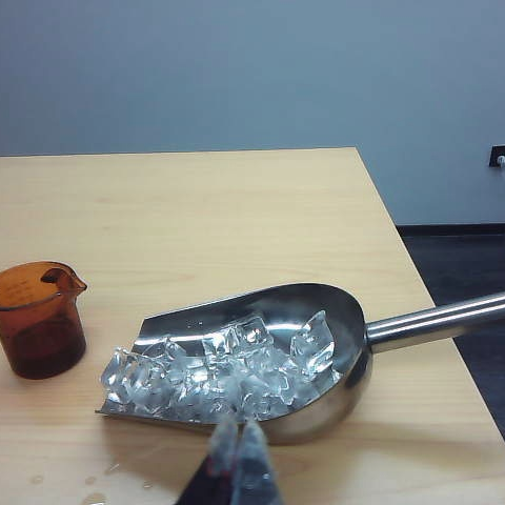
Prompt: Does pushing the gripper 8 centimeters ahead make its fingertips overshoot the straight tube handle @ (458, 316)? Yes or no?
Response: No

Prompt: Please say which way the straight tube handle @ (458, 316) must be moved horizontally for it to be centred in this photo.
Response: Left

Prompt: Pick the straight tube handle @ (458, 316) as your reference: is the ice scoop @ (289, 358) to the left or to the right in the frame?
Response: Left

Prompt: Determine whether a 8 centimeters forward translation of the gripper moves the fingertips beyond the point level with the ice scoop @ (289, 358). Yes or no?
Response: No

